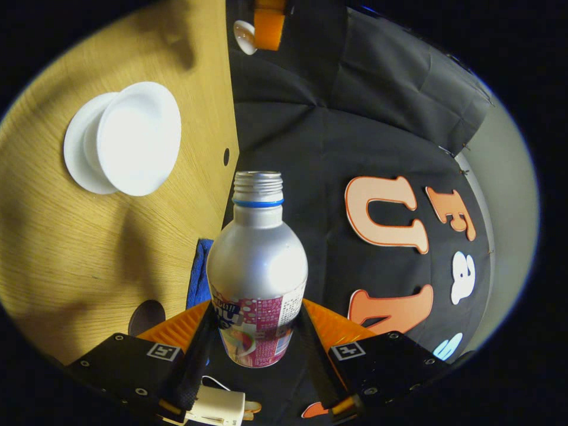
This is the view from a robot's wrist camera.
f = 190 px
> Compute the depth of the point at x=328, y=290 in camera coordinates. In mm, please. Use a full sentence.
In camera coordinates, the point at x=328, y=290 has a depth of 446 mm.
> The point at x=386, y=128 and the point at x=355, y=299: which one is nearer to the camera? Use a full sentence.
Weighing the point at x=386, y=128 against the point at x=355, y=299 for camera distance, the nearer is the point at x=355, y=299.
> Please give distance of the point at x=289, y=103 from the point at x=328, y=290. In mm, please. Use a full sentence.
The vector from the point at x=289, y=103 to the point at x=328, y=290 has a length of 817 mm.
> What depth would a depth sensor at the camera report for the point at x=376, y=322? In mm, please. Use a full sentence.
The point at x=376, y=322 is at a depth of 391 mm.
> Compare the point at x=397, y=301 with the point at x=303, y=170: which one is closer to the camera? Use a full sentence.
Comparing how far the point at x=397, y=301 and the point at x=303, y=170 are from the camera, the nearer is the point at x=397, y=301.
> The point at x=289, y=103 is how far from the camera? In mm, please. Use a full sentence.
Looking through the camera, the point at x=289, y=103 is about 714 mm away.
